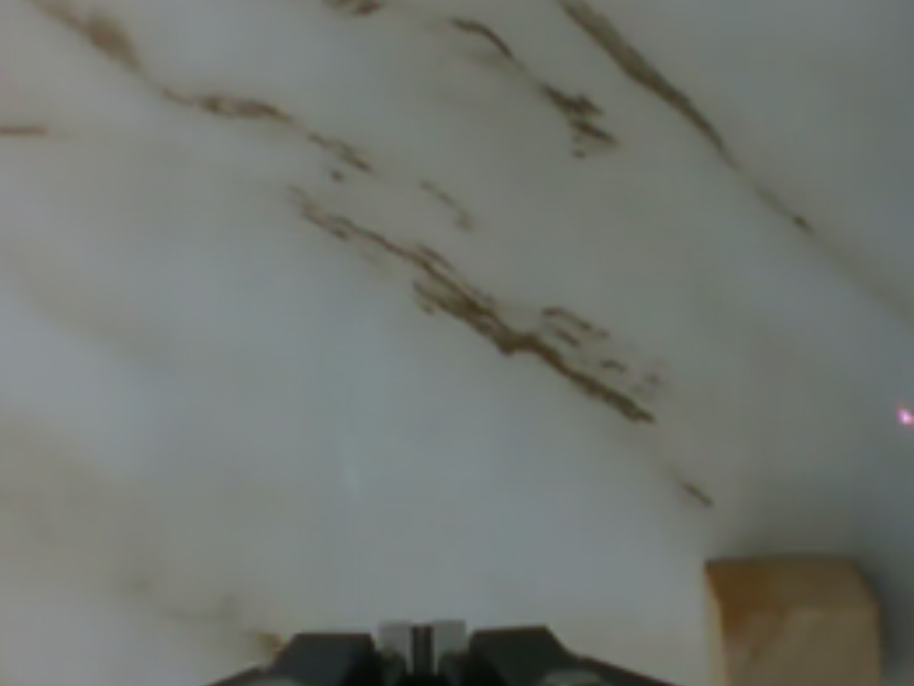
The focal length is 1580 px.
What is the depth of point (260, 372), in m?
0.337
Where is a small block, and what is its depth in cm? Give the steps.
Location: (796, 642)
Opposite edges: (712, 644), (880, 644)
Apparent size = 880 − 712 = 168 px
Actual size ≈ 3.3 cm
Distance = focal length × actual size / apparent size = 1580 × 3.3 / 168 = 31.0 cm
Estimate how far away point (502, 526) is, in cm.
33.9
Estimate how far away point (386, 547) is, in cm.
34.0
